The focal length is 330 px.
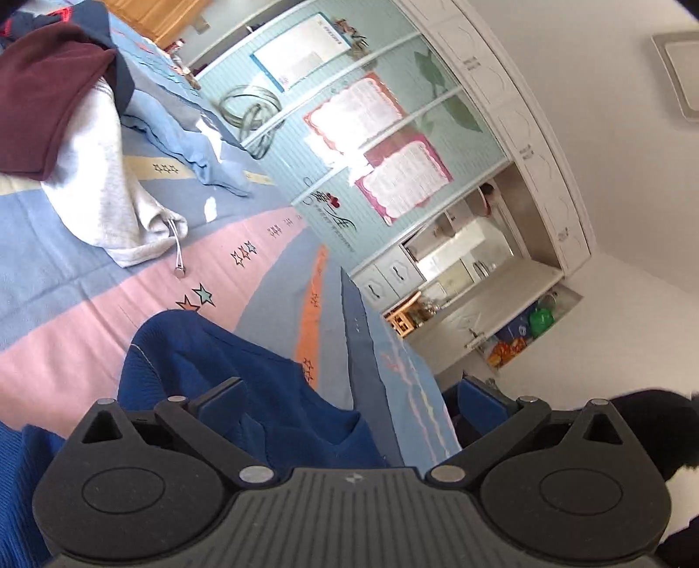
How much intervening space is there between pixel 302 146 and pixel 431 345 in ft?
6.978

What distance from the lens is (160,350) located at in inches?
8.83

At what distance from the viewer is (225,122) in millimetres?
1950

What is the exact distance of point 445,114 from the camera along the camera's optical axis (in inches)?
82.47

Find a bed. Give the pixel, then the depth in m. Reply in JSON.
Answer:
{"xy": [109, 280], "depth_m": 0.242}

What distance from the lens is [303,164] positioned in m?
2.178

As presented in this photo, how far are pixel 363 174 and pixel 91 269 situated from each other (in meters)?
2.220

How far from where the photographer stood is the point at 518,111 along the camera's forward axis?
6.776 feet

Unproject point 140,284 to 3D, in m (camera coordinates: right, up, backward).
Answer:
(-0.217, 0.017, -0.282)

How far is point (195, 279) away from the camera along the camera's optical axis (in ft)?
1.270

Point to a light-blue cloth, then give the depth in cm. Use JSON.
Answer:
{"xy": [175, 127], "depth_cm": 53.4}

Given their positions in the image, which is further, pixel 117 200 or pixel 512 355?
pixel 512 355

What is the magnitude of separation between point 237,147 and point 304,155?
98.1 cm

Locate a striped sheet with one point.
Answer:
(262, 245)

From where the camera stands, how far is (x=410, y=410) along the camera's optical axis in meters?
0.910

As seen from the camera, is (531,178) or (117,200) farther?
(531,178)

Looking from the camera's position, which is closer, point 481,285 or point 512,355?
point 512,355

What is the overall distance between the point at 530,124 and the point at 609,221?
1079mm

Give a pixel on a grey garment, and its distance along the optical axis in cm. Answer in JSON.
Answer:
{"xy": [101, 184], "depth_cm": 20.8}

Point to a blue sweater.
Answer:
[248, 382]

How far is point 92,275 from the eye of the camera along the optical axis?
223mm

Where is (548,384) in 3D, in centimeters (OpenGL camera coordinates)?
(147.7, -62.9, -210.0)
